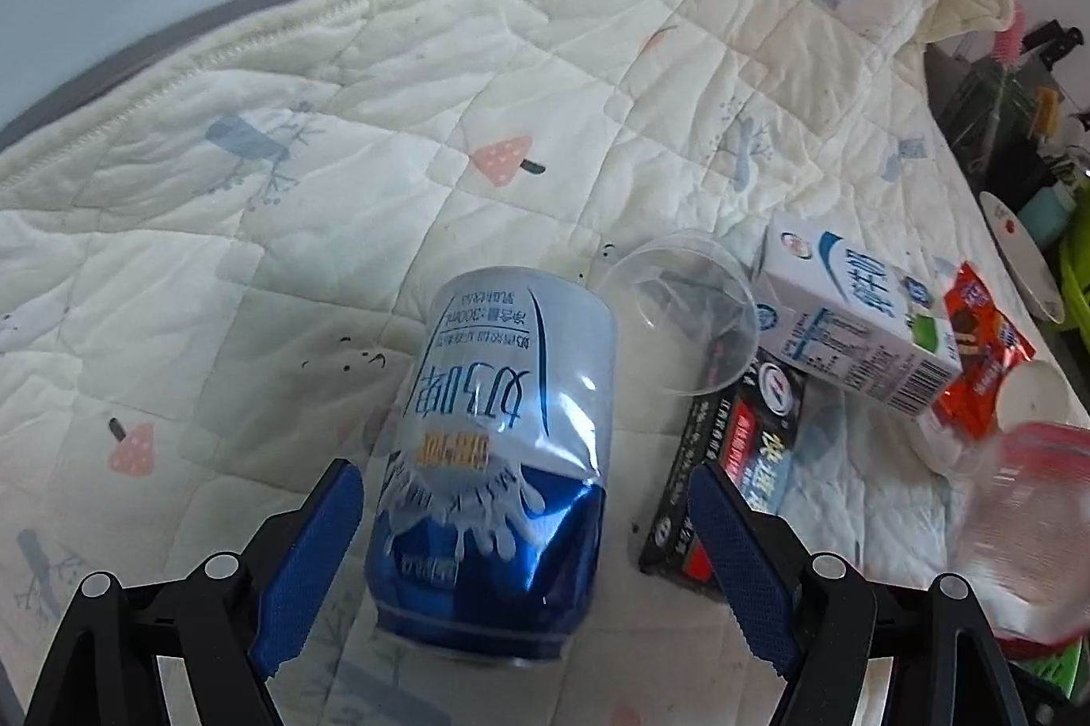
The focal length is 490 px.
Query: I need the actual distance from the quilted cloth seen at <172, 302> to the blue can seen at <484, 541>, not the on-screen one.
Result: A straight line from the quilted cloth seen at <172, 302> to the blue can seen at <484, 541> would be 0.155 metres long.
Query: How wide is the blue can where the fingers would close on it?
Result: The real-world width of the blue can is close to 0.057 metres.
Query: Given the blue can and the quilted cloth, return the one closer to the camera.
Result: Of the blue can and the quilted cloth, the camera is closer to the blue can.
